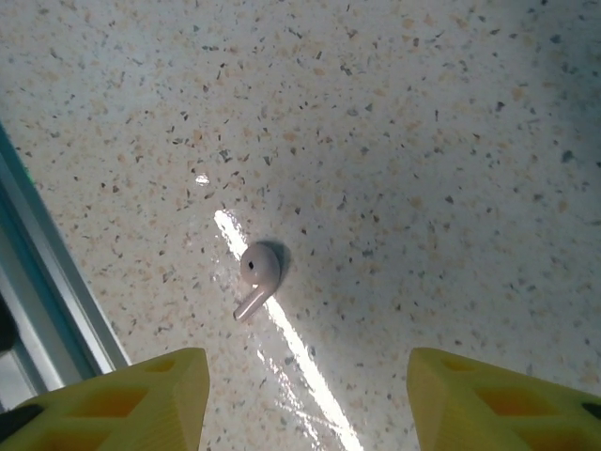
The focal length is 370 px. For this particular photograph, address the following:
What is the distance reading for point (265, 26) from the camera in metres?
0.139

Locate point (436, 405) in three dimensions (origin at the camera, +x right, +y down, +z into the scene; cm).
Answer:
(2.8, 3.6, 7.5)

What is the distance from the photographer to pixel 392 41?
130 mm

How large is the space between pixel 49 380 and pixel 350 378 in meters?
0.142

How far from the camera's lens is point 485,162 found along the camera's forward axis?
0.417 feet

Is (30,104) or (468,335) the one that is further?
(30,104)

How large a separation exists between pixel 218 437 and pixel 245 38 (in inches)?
6.50

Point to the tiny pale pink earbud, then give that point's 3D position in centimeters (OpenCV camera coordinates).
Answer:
(258,274), at (-1.6, 1.7, 14.1)

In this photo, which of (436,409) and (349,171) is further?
(349,171)

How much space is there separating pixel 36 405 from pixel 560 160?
156mm

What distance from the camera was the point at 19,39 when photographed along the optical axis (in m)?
0.162

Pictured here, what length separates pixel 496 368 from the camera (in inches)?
3.01

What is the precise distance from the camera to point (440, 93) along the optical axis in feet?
0.421

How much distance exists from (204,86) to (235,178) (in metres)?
0.039

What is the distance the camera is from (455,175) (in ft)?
0.425

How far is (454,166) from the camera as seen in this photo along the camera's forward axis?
0.425 ft

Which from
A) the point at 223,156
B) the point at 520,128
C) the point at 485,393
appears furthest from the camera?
the point at 223,156

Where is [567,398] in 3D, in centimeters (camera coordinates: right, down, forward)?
(4.7, 3.0, 6.4)
